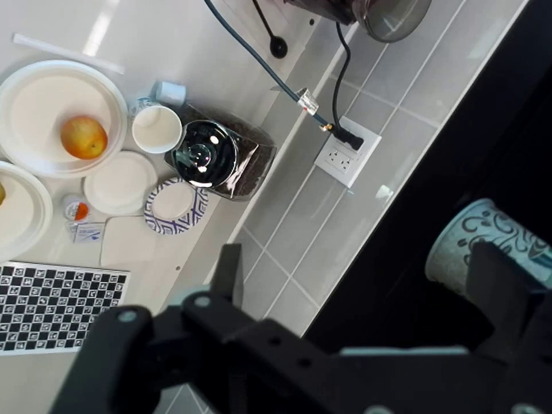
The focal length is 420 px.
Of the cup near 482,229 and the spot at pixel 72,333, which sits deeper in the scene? The spot at pixel 72,333
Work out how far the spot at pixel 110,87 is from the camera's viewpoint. Approximately 769 millimetres
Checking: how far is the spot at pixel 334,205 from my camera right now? Approximately 835 millimetres
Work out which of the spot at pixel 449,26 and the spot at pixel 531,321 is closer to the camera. The spot at pixel 531,321
